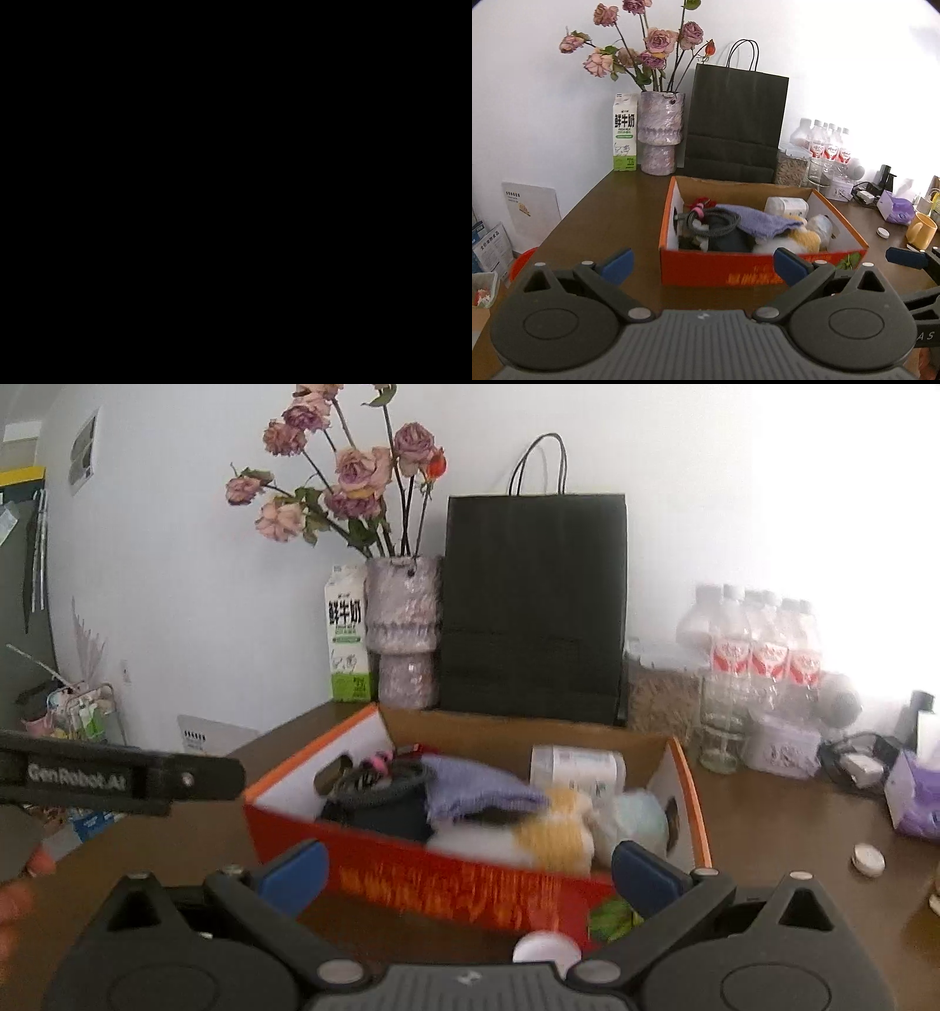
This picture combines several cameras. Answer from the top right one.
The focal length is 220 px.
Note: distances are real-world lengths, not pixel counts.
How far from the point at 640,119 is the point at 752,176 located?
0.35 m

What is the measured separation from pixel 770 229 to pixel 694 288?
138 mm

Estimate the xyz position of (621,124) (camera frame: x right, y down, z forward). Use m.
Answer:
(-0.238, -0.202, 0.569)

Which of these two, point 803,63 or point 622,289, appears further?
point 803,63

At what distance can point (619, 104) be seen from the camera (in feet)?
1.79

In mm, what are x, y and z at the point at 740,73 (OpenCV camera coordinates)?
(95, -323, 506)

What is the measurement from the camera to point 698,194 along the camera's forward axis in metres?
0.46

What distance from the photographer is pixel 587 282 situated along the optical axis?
7.2cm

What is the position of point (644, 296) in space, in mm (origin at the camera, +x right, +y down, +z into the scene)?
(-79, 133, 258)

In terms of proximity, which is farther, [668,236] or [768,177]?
[768,177]

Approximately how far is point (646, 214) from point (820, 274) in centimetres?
39.6

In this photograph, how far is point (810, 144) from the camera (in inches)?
24.71

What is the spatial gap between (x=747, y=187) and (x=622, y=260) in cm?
37.4

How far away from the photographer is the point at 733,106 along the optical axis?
540 millimetres

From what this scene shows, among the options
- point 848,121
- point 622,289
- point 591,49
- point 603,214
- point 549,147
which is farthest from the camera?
point 549,147

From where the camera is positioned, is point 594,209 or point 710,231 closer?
point 710,231

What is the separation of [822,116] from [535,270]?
0.79 meters

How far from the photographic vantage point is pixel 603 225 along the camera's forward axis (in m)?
0.38

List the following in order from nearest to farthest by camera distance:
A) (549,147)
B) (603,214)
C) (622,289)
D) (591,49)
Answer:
1. (622,289)
2. (603,214)
3. (591,49)
4. (549,147)

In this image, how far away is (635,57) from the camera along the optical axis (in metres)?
0.48

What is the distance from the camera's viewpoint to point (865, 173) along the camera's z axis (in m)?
0.70

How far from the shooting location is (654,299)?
257 mm

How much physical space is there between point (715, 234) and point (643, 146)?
43.8 centimetres
